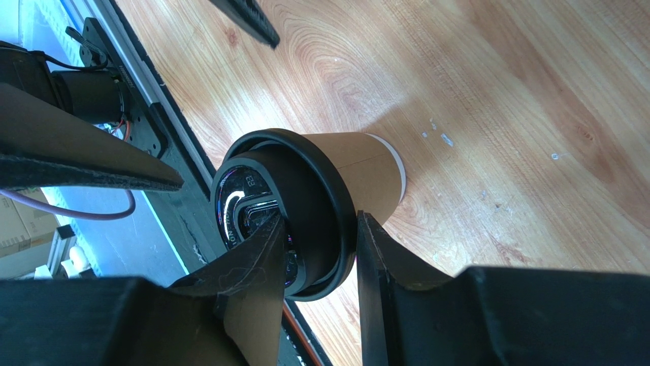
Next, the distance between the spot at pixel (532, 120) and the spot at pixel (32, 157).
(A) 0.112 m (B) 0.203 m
B

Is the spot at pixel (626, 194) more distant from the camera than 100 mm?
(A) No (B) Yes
B

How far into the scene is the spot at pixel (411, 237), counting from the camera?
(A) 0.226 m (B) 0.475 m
A

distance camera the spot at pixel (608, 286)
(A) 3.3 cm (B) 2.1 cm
A

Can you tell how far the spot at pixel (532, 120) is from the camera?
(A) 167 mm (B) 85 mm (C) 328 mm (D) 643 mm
A

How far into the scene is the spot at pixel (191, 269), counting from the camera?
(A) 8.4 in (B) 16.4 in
B

